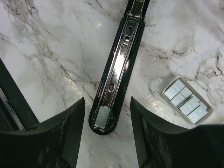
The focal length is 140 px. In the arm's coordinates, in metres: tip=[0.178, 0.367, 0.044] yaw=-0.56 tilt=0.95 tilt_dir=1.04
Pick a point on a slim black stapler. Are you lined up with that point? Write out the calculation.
Slim black stapler: pixel (117, 70)
Going straight down, the gripper lands at: (107, 102)
Offset right in the image ≈ 0.012 m
Offset up in the image ≈ 0.036 m
Image right, in the arm's axes = (cos(yaw), sin(yaw)) = (cos(-0.56), sin(-0.56)) = (0.847, -0.531)
Image up, in the arm's axes = (-sin(yaw), cos(yaw)) = (0.531, 0.847)
Move = offset right · image right + offset up · image up = 0.012 · (0.847, -0.531) + 0.036 · (0.531, 0.847) = (0.029, 0.024) m
Goal = tip + move = (0.178, 0.367) + (0.029, 0.024) = (0.207, 0.391) m
Length of the move = √(0.029² + 0.024²) = 0.038 m
Lined up (within 0.02 m)? 0.038 ≥ 0.02, so no
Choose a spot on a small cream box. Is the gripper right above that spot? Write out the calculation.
Small cream box: pixel (164, 92)
Going straight down, the gripper lands at: (107, 102)
Offset right in the image ≈ 0.069 m
Offset up in the image ≈ 0.011 m
Image right, in the arm's axes = (cos(yaw), sin(yaw)) = (cos(-0.56), sin(-0.56)) = (0.847, -0.531)
Image up, in the arm's axes = (-sin(yaw), cos(yaw)) = (0.531, 0.847)
Move = offset right · image right + offset up · image up = 0.069 · (0.847, -0.531) + 0.011 · (0.531, 0.847) = (0.064, -0.027) m
Goal = tip + move = (0.178, 0.367) + (0.064, -0.027) = (0.242, 0.340) m
Length of the move = √(0.064² + (-0.027)²) = 0.069 m
Lined up (within 0.02 m)? 0.069 ≥ 0.02, so no
